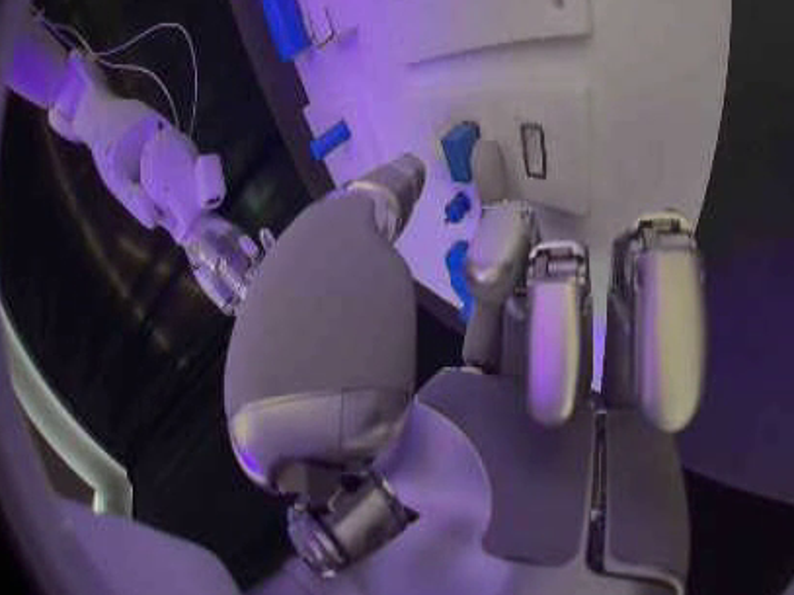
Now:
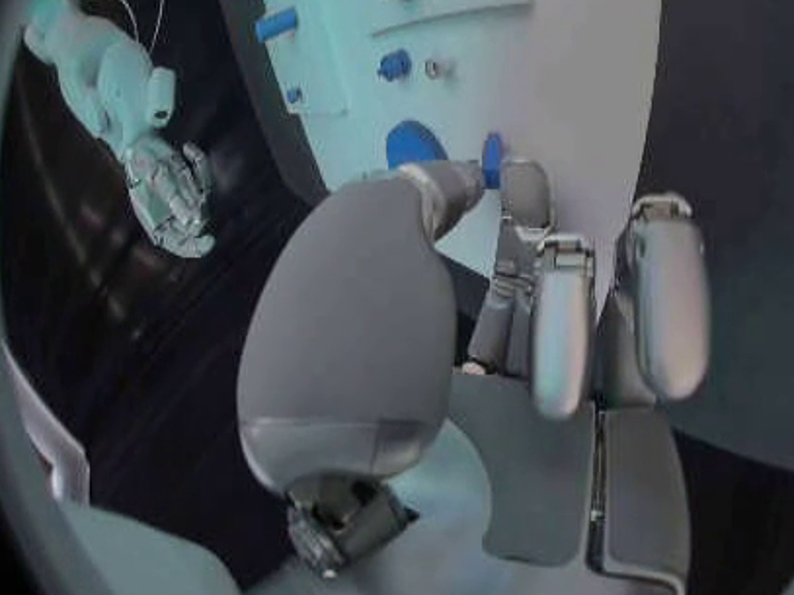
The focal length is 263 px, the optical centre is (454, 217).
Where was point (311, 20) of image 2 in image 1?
[366, 142]
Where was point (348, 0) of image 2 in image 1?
[407, 141]
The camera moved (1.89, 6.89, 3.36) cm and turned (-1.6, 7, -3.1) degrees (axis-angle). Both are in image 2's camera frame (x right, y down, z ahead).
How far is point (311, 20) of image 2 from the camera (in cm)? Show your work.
Same point in image 1: (366, 142)
Lens distortion: too large to triangulate
Depth ≈ 18.7 cm
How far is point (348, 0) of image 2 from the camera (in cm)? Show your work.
Same point in image 1: (407, 141)
Lens distortion: too large to triangulate
Depth ≈ 15.4 cm
